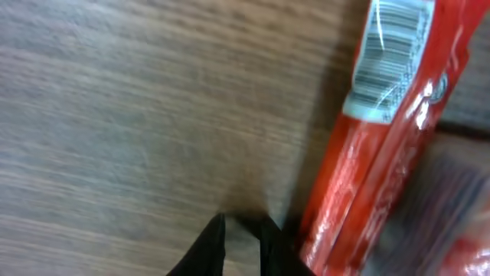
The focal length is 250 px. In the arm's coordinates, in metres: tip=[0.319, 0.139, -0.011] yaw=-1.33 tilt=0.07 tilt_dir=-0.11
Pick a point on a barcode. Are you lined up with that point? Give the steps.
Barcode: at (400, 18)
Where the gripper would land: (241, 227)
Error right in the image ≈ 0.039 m
Error up in the image ≈ 0.073 m
Image right, in the arm's axes = (cos(yaw), sin(yaw)) = (cos(-1.33), sin(-1.33)) = (0.238, -0.971)
Image up, in the arm's axes = (-sin(yaw), cos(yaw)) = (0.971, 0.238)
Move = error right * image right + error up * image up = 0.039 * (0.238, -0.971) + 0.073 * (0.971, 0.238) = (0.080, -0.020) m
New position = tip + move = (0.319, 0.139) + (0.080, -0.020) = (0.399, 0.119) m
Distance to move = sqrt(0.080^2 + (-0.020)^2) = 0.082 m
Lined up (within 0.02 m)? 0.082 >= 0.02, so no
